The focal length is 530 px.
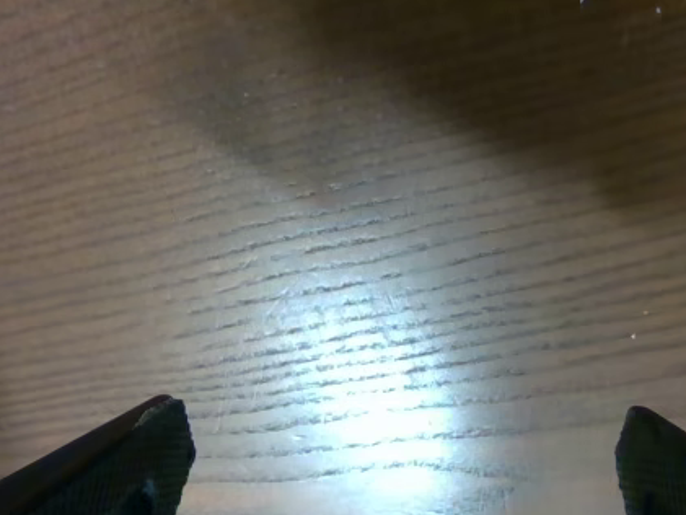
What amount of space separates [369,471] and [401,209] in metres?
0.087

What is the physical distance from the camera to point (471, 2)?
12.2cm

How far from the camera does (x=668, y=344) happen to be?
0.462 feet

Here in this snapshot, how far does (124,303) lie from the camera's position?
6.48 inches

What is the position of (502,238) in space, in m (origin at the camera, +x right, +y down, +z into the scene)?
(0.043, -0.005, 0.139)

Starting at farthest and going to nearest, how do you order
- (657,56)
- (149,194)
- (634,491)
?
(149,194) → (657,56) → (634,491)

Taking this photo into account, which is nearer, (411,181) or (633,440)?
(633,440)

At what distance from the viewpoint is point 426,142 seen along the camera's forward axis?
13.5 cm

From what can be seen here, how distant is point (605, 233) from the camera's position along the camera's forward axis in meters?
0.134

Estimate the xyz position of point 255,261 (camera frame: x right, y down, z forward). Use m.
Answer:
(-0.024, 0.001, 0.153)

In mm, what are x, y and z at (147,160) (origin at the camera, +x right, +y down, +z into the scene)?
(-52, -26, 149)

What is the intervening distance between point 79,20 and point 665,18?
14.4 cm

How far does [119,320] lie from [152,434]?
0.089 metres

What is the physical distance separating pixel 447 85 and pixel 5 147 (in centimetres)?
12.2

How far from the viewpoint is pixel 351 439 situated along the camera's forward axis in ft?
0.550

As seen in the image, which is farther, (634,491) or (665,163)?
(665,163)

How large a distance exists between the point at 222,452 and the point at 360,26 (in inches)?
5.36

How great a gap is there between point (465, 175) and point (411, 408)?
73 mm

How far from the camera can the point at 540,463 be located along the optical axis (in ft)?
0.525

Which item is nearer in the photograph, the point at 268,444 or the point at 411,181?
the point at 411,181

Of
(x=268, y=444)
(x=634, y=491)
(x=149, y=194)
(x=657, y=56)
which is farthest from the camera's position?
(x=268, y=444)

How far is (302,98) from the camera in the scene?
0.136 m

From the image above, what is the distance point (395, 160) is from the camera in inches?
5.41
